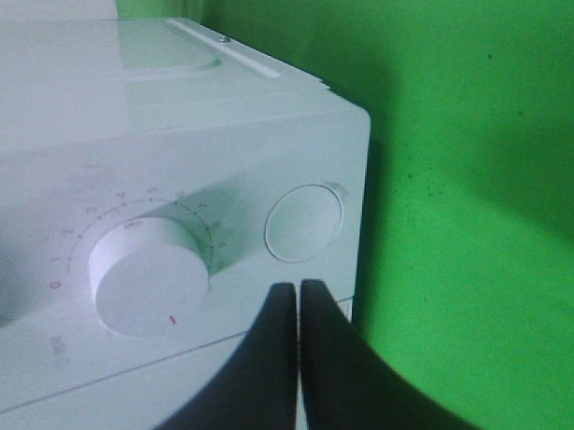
How far into the scene is the round button at (305, 222), counting from the camera? Tell me briefly.
Estimated at 179 millimetres.
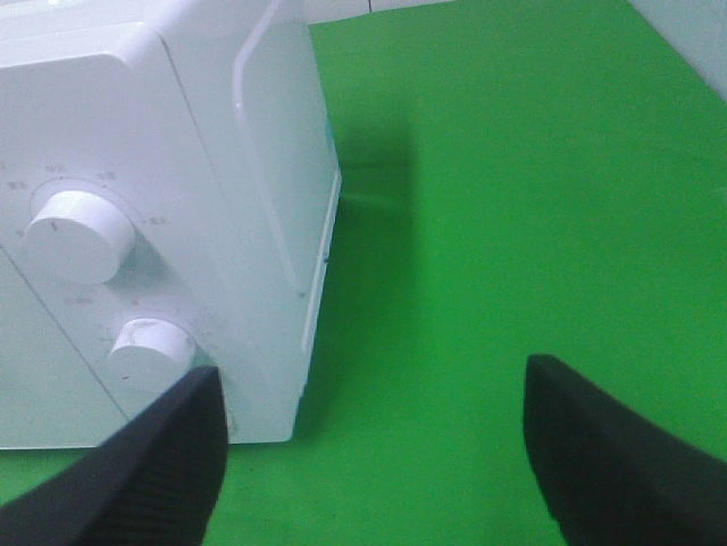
How far into the scene is the surface at (384, 216), counting from the camera? Tell me briefly.
Estimated at 505 millimetres.
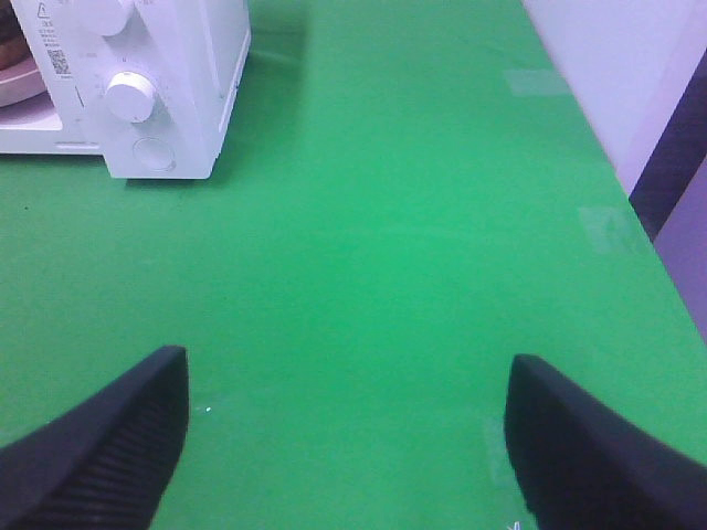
How far into the scene is the surface at (362, 391), counting from the camera? Tell me briefly.
Estimated at 382 millimetres.
